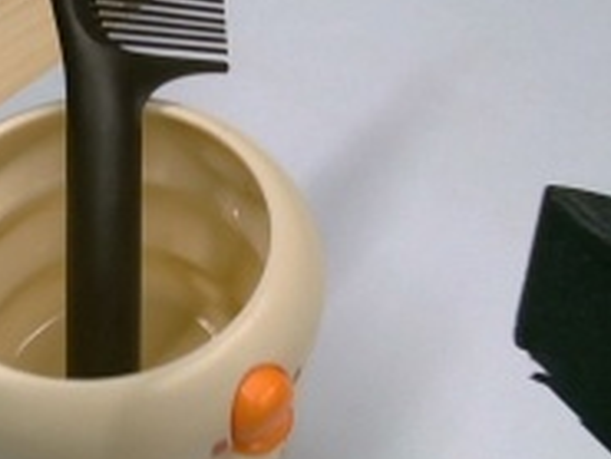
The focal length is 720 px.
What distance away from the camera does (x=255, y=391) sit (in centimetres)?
14.1

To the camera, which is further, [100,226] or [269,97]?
[269,97]

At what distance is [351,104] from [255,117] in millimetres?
45

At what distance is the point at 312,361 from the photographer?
0.25m

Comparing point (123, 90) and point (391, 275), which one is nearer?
point (123, 90)

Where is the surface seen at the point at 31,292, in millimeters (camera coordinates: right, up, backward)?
(-87, -20, -216)

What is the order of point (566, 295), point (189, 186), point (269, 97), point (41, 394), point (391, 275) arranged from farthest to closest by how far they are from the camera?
point (269, 97), point (391, 275), point (189, 186), point (41, 394), point (566, 295)

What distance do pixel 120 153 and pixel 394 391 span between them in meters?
0.13

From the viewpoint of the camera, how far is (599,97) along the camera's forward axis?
14.11 inches

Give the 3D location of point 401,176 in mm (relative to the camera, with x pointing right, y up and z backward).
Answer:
(37, 22, -311)

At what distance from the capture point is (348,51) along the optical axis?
1.181 feet

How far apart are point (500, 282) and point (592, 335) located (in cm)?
19.3

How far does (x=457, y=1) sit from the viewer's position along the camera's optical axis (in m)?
0.40

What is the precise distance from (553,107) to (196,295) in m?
0.20

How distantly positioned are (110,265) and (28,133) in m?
0.04

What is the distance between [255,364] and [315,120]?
19.9 cm

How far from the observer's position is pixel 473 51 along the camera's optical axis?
0.37 metres

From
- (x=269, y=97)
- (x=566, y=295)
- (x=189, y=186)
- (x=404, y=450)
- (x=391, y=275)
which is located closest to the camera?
(x=566, y=295)

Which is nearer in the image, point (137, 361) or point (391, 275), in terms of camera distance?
point (137, 361)

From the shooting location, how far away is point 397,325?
0.27 m

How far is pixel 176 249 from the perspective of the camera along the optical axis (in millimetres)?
224

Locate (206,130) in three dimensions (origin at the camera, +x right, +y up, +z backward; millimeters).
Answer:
(-25, 25, -177)

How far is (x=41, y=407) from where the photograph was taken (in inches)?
5.09
